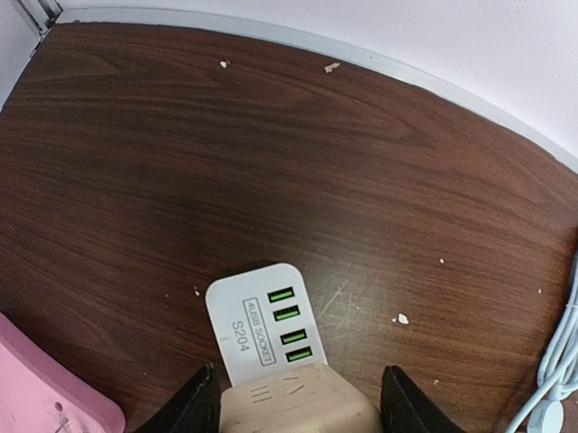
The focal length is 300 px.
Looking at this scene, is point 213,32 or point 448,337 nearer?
point 448,337

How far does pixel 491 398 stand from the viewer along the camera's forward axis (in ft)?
0.576

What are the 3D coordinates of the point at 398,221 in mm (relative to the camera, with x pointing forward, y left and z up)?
(190, -66, 2)

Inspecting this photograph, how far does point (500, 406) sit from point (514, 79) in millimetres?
271

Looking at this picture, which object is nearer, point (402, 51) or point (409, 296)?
point (409, 296)

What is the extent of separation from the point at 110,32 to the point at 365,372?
330 millimetres

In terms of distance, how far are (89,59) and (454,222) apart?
313mm

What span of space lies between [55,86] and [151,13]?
10.4 centimetres

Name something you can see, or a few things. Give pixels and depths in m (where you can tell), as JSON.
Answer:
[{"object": "pink triangular block", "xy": [41, 392]}, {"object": "white power strip", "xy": [258, 316], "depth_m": 0.139}, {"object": "beige cube plug", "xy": [293, 389], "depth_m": 0.104}, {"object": "dark wooden table", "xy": [271, 161], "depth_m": 0.187}]

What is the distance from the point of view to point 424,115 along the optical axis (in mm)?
208

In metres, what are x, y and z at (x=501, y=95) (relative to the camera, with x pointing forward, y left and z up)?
(0.217, -0.187, 0.119)

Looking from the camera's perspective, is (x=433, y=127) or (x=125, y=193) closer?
(x=125, y=193)

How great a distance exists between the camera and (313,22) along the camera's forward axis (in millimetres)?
209

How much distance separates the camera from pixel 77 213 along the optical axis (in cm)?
16.6

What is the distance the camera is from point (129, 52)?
19.0 centimetres

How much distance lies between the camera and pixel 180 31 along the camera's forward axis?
0.198 metres

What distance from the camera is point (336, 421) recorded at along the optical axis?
0.075 m

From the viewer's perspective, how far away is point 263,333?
137 millimetres
